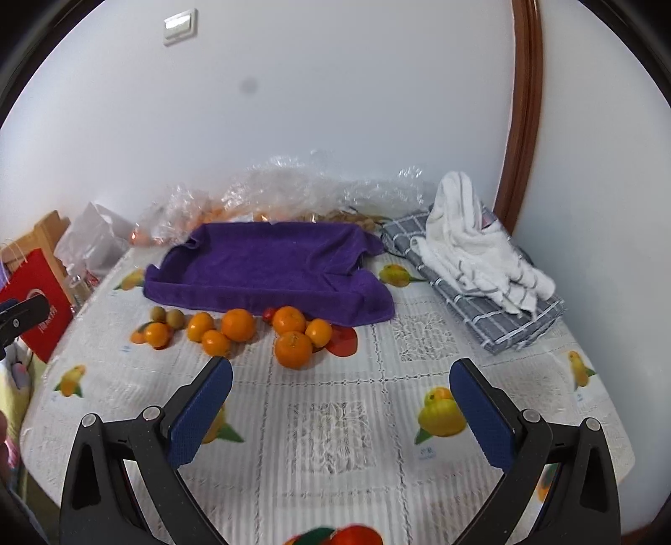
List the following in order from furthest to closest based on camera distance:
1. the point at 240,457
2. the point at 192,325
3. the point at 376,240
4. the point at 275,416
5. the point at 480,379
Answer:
the point at 376,240 > the point at 192,325 > the point at 275,416 > the point at 240,457 > the point at 480,379

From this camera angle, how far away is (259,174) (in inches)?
19.60

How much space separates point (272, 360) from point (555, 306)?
1.440 feet

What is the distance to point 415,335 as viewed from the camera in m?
0.309

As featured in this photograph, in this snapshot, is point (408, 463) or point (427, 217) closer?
point (408, 463)

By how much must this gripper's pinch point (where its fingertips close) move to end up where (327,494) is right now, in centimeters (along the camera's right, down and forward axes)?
(-1.2, 13.7, 3.3)

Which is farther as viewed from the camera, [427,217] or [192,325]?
[427,217]

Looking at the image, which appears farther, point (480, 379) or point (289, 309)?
point (289, 309)

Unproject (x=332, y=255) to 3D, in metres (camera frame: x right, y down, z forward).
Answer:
(-0.014, -0.051, 0.438)

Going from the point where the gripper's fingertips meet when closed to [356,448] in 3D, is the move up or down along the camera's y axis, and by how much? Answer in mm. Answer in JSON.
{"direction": "down", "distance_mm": 109}

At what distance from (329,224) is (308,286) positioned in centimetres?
15.2

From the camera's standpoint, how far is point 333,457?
0.191 metres

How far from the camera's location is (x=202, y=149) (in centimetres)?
47.8

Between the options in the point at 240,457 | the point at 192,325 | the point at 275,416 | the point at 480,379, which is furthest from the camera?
the point at 192,325

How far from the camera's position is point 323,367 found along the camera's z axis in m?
0.273

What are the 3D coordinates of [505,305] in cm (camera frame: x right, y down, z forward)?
(22.8, 2.8, 30.6)

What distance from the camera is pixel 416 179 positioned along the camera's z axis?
0.451 m

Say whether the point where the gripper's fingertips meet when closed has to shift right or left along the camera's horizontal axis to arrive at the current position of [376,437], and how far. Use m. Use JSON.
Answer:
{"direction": "right", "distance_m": 0.032}

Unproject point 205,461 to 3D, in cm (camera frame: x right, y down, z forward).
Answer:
(-12.5, 16.3, 17.3)

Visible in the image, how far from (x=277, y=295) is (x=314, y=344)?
80mm

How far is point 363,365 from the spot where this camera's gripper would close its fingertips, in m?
0.156

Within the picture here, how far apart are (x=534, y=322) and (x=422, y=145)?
43.2 cm

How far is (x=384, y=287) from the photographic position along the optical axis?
0.337m

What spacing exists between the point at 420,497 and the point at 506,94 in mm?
758

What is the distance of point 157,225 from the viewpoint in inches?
17.85

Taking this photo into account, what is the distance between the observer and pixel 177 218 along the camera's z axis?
1.516 ft

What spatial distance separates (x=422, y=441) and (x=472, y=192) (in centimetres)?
36.4
